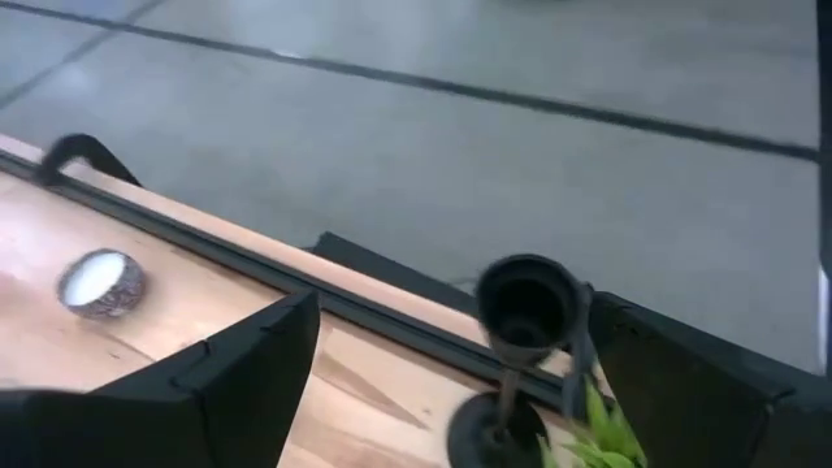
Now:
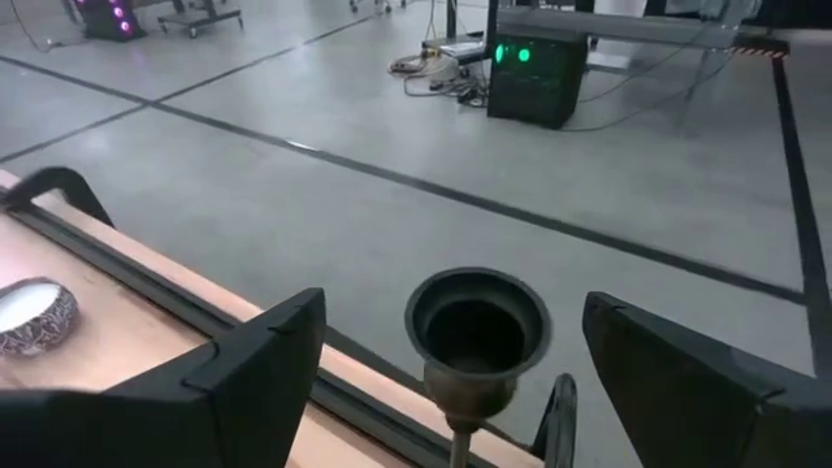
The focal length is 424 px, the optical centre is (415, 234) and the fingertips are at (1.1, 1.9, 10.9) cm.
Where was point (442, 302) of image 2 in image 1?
[497, 284]
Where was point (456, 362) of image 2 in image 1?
[507, 322]
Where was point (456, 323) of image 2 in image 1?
[508, 295]
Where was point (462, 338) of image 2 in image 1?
[513, 306]
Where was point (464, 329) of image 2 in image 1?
[514, 300]
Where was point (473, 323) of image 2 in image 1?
[521, 294]
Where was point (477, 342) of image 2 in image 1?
[525, 308]
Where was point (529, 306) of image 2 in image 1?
[565, 283]
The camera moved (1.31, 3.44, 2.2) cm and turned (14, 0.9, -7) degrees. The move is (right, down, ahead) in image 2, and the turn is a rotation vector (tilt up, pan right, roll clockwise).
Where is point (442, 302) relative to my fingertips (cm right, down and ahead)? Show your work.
Same point in image 1: (497, 284)
Lens distortion: small
Without the rotation = (497, 284) rotated by (-14, -0.9, 7) degrees = (481, 404)
Shift in y = 404 − 302 = 102 px
Pixels from centre = 404 − 234 = 170 px
Depth = (focal length × move down − pixels from centre × move ahead) ÷ shift = (424 × 3.44 − 170 × 2.2) ÷ 102 = (1458.56 − 374) ÷ 102 = 1084.56 ÷ 102 = 10.6 cm
Right of the camera = (x − centre x) × depth ÷ focal length = (442 − 415) × 10.6 ÷ 424 = 0.7 cm
Down from the camera = (y − centre y) × depth ÷ focal length = (302 − 234) × 10.6 ÷ 424 = 1.7 cm
From the fingertips = (right, down, depth) − fingertips = (0.7, 1.7, 10.6) − (1.1, 1.9, 10.9) = (-0.4, -0.2, -0.3) cm
Between the fingers? yes
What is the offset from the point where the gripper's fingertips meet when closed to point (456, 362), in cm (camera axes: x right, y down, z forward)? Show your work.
Same point in image 1: (507, 322)
Lens distortion: small
Without the rotation = (507, 322) rotated by (-14, -0.9, 7) degrees = (489, 449)
Shift in y = 449 − 362 = 87 px
Pixels from centre = 449 − 234 = 215 px
Depth = (focal length × move down − pixels from centre × move ahead) ÷ shift = (424 × 3.44 − 215 × 2.2) ÷ 87 = (1458.56 − 473) ÷ 87 = 985.56 ÷ 87 = 11.3 cm
Right of the camera = (x − centre x) × depth ÷ focal length = (456 − 415) × 11.3 ÷ 424 = 1.1 cm
Down from the camera = (y − centre y) × depth ÷ focal length = (362 − 234) × 11.3 ÷ 424 = 3.4 cm
From the fingertips = (right, down, depth) − fingertips = (1.1, 3.4, 11.3) − (1.1, 1.9, 10.9) = (0.0, 1.5, 0.4) cm
Between the fingers? maybe
